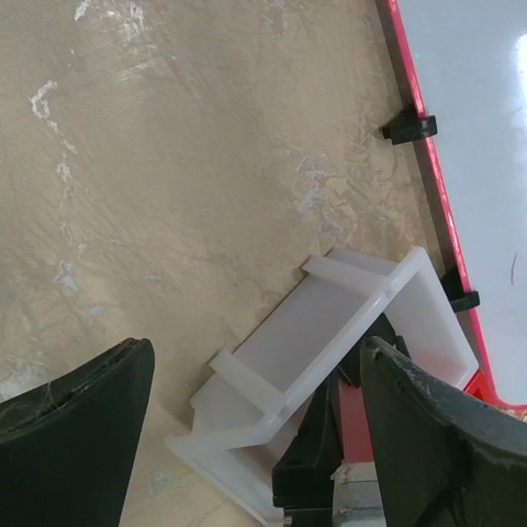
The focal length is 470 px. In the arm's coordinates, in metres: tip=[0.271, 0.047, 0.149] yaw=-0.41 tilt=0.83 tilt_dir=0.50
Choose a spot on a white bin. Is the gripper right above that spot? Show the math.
White bin: pixel (247, 401)
Where the gripper would land: (123, 269)
Error right in the picture ~ 0.048 m
Error up in the picture ~ -0.070 m
Picture right, in the arm's axes = (cos(yaw), sin(yaw)) = (cos(-0.41), sin(-0.41)) = (0.917, -0.399)
Picture up, in the arm's axes = (-sin(yaw), cos(yaw)) = (0.399, 0.917)
Move = error right * picture right + error up * picture up = 0.048 * (0.917, -0.399) + (-0.070) * (0.399, 0.917) = (0.016, -0.083) m
New position = tip + move = (0.271, 0.047) + (0.016, -0.083) = (0.287, -0.036) m
Distance to move = sqrt(0.016**2 + (-0.083)**2) = 0.085 m
Lined up (within 0.02 m)? 0.085 >= 0.02, so no
